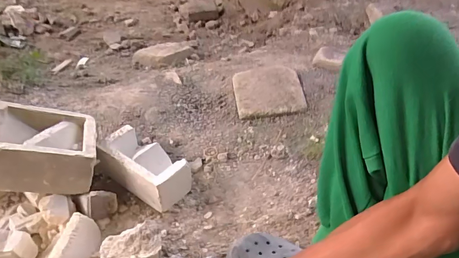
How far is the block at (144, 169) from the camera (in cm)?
79.8
